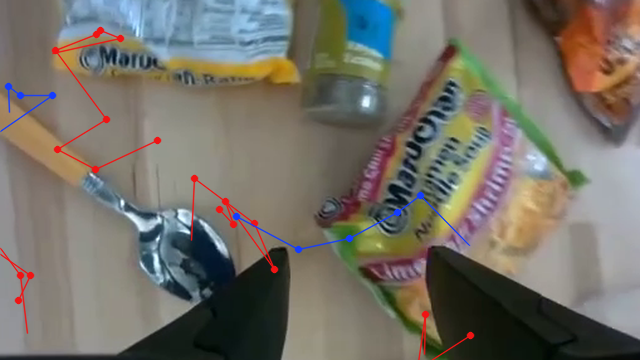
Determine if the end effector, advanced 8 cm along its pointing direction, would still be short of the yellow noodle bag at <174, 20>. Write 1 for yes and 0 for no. 1
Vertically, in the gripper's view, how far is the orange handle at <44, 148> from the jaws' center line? Up by 0.8 cm.
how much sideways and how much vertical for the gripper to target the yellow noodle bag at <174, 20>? Left by 8.4 cm / up by 6.9 cm.
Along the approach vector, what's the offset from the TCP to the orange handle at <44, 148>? 11.2 cm.
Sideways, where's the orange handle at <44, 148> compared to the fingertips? Left by 15.9 cm.
